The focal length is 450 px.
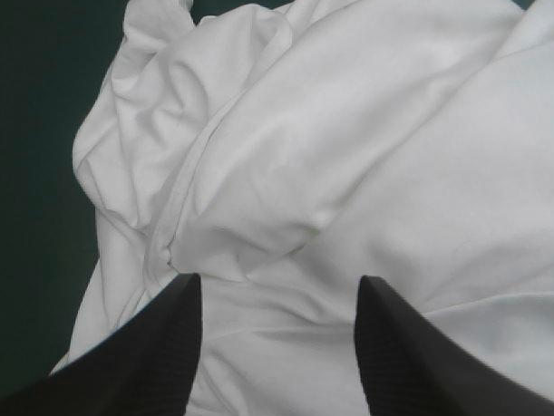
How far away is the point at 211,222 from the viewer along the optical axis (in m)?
0.248

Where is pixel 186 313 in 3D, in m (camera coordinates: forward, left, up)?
(0.104, 0.021, -0.024)

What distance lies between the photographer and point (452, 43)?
23.5 cm

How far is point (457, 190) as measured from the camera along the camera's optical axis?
220 mm

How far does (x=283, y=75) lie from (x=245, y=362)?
0.520 feet

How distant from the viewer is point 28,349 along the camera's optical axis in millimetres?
275

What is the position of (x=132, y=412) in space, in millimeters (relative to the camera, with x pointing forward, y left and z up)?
(70, 22, -31)

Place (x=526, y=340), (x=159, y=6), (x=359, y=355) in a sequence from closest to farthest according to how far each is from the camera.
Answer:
(x=359, y=355) < (x=526, y=340) < (x=159, y=6)

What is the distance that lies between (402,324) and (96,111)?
249mm

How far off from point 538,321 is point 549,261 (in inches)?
1.09

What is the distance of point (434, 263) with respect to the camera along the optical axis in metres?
0.213

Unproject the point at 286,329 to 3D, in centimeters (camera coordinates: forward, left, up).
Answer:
(23.9, -0.5, -6.4)

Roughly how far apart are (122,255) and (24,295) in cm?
7.1

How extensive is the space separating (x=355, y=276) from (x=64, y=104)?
212 mm

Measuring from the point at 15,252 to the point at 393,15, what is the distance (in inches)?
10.45

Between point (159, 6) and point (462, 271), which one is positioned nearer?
point (462, 271)

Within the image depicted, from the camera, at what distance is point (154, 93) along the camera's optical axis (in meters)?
0.275

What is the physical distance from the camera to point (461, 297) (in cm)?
21.1

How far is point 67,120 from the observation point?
28.6 centimetres

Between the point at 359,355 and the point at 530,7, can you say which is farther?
the point at 530,7

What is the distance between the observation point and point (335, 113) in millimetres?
239

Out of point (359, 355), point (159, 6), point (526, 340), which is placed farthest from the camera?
point (159, 6)
